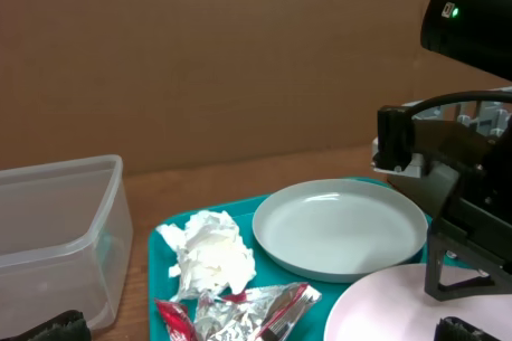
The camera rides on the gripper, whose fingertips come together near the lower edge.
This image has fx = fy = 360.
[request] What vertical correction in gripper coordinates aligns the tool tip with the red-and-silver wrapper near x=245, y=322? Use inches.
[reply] 5.1 down
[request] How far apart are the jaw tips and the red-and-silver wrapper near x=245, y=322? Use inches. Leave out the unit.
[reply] 7.4
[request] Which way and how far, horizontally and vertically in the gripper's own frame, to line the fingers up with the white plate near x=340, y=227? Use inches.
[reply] 3.5 to the right, 5.4 down
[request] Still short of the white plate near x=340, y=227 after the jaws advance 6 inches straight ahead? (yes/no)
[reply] Yes.
